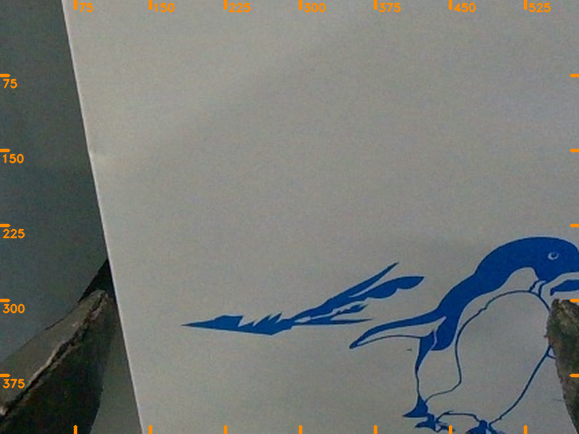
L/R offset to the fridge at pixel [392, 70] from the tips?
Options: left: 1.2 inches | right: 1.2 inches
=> right: 1.2 inches
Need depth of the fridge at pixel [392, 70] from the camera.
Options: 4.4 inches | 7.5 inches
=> 7.5 inches
